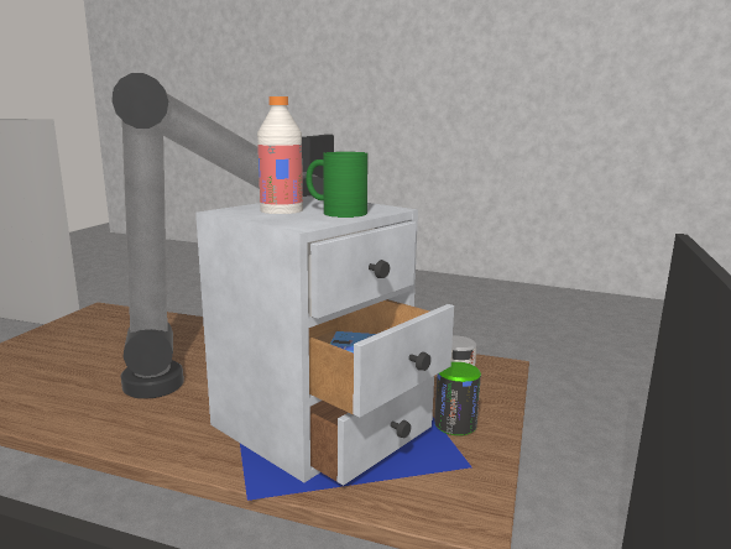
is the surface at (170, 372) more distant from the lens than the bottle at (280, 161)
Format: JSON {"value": true}
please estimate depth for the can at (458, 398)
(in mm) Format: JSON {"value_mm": 976}
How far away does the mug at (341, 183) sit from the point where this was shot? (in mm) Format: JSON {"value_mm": 864}
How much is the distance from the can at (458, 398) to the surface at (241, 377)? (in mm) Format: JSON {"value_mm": 363}
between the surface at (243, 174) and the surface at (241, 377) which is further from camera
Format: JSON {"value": "surface at (243, 174)"}
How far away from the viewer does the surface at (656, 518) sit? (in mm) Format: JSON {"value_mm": 1077}
